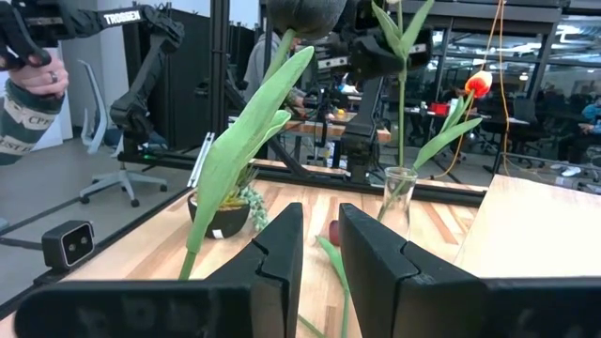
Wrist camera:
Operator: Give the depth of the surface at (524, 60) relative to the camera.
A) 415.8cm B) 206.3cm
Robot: A
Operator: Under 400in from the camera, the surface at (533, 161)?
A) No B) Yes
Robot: B
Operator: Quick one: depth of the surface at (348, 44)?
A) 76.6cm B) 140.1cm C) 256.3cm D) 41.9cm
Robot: D
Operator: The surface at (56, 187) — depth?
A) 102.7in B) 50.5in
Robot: A
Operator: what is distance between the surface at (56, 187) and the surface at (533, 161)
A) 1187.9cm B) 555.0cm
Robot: B
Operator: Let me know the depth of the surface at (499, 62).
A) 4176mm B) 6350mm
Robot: A
